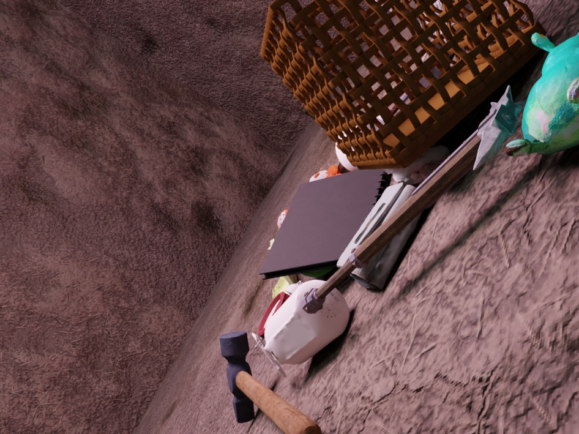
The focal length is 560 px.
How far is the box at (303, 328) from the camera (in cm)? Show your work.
Edges: (261, 351), (339, 291)
Physical size across the view ≈ 12.5 cm
Size in pixels = √((339 − 261)² + (351 − 291)²) = 98 px
Distance = focal length × physical size / size in pixels = 560 × 12.5 / 98 = 71.4 cm
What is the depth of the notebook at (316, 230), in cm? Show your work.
Edges: (260, 274), (388, 176)
Physical size across the view ≈ 24.5 cm
Size in pixels = √((388 − 260)² + (274 − 176)²) = 161 px
Distance = focal length × physical size / size in pixels = 560 × 24.5 / 161 = 85.2 cm
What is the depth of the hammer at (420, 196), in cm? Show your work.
Edges: (519, 102), (314, 312)
Physical size across the view ≈ 29.0 cm
Size in pixels = √((519 − 314)² + (312 − 102)²) = 293 px
Distance = focal length × physical size / size in pixels = 560 × 29.0 / 293 = 55.4 cm
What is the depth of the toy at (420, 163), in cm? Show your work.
Edges: (392, 179), (449, 152)
Physical size across the view ≈ 7.9 cm
Size in pixels = √((449 − 392)² + (179 − 152)²) = 63 px
Distance = focal length × physical size / size in pixels = 560 × 7.9 / 63 = 70.2 cm
